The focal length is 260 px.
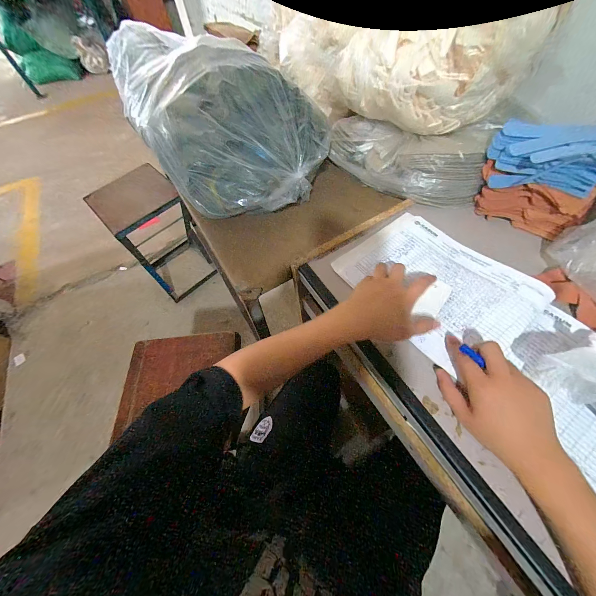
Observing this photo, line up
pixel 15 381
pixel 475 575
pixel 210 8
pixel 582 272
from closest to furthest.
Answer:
1. pixel 582 272
2. pixel 475 575
3. pixel 15 381
4. pixel 210 8

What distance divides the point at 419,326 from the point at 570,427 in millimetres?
214

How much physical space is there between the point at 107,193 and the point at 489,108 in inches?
52.21

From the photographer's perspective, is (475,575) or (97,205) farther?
(97,205)

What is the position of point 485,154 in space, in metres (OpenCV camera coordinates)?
(0.348, -0.266, 0.474)

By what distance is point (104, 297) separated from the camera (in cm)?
136.6

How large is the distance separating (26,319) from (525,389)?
6.761ft

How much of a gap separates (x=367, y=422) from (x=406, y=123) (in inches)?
26.41

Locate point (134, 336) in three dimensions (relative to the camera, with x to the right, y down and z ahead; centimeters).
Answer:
(-81.5, 19.1, 127.5)

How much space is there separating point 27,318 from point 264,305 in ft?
4.233

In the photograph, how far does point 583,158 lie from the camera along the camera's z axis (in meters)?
0.375

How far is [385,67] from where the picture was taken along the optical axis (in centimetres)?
49.4

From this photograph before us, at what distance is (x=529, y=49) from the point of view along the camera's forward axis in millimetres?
434

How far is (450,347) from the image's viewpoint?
0.374 meters

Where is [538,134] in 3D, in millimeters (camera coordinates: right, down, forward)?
(401, -273, 427)

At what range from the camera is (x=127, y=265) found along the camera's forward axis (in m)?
1.682

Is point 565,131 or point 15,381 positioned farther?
point 15,381

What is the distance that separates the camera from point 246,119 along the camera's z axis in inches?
18.44

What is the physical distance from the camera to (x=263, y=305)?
1441 millimetres

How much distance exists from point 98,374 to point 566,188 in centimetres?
167.3

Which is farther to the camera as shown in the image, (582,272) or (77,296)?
(77,296)

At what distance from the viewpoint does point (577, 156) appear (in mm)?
381

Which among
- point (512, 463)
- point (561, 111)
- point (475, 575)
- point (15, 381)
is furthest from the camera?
point (15, 381)
